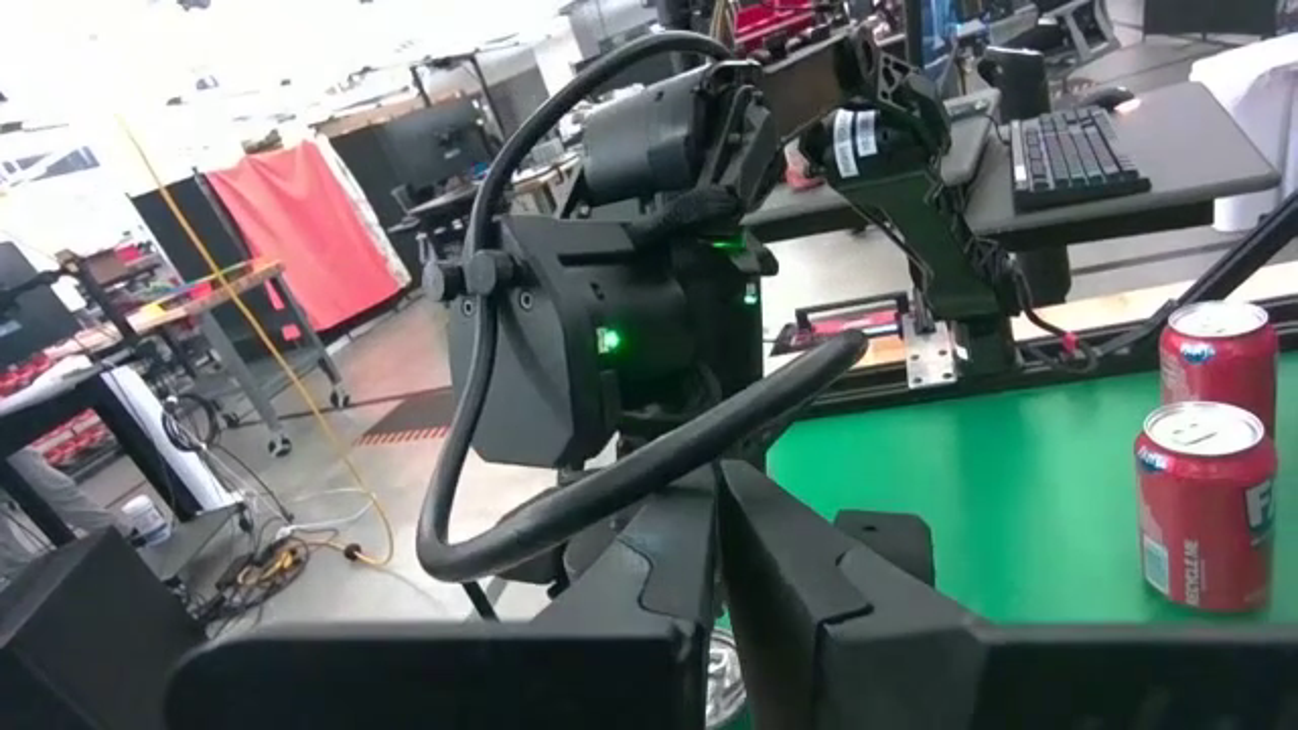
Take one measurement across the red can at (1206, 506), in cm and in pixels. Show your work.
Actual size ~ 12.8 cm
Endpoints: (1206, 402), (1206, 609)
Apparent size = 609 - 402 = 207 px
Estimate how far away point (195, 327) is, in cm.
372.2
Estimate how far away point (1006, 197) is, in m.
0.975
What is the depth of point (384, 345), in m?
4.986
